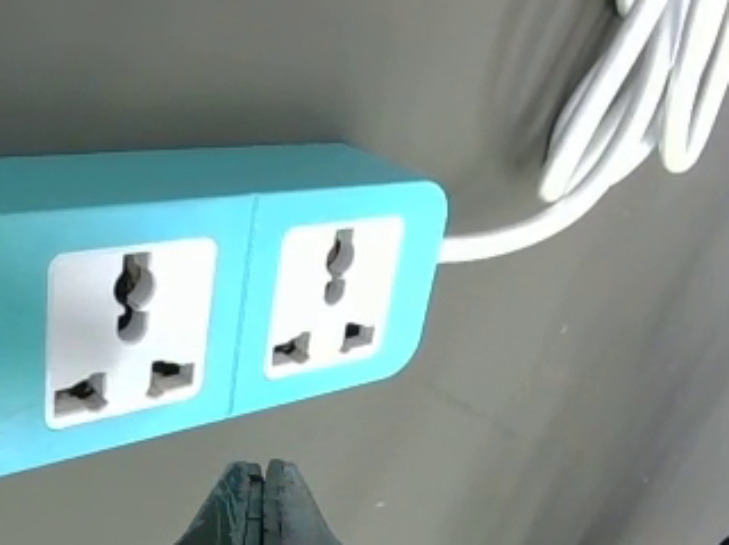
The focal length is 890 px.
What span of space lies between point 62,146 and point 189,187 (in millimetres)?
28

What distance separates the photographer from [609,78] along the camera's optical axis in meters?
0.268

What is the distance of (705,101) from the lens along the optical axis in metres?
0.296

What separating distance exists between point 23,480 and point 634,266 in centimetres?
24.2

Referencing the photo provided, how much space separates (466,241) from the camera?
24.4 cm

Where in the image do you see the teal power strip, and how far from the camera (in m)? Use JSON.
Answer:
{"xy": [7, 334], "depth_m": 0.143}

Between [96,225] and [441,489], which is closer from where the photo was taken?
[96,225]

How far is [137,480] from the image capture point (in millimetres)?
215

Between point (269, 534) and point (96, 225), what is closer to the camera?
point (269, 534)

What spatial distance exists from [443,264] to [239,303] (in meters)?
0.104

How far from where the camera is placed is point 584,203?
0.853ft

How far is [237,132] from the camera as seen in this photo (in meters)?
0.200

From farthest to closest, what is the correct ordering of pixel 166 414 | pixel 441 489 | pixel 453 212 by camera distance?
pixel 441 489 → pixel 453 212 → pixel 166 414

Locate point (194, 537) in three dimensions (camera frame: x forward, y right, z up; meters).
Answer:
(0.105, -0.021, -0.032)

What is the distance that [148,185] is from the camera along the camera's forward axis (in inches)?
6.49

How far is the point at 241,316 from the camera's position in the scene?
17.8cm

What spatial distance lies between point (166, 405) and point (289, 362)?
0.031m

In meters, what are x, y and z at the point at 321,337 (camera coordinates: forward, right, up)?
(0.196, -0.010, -0.014)
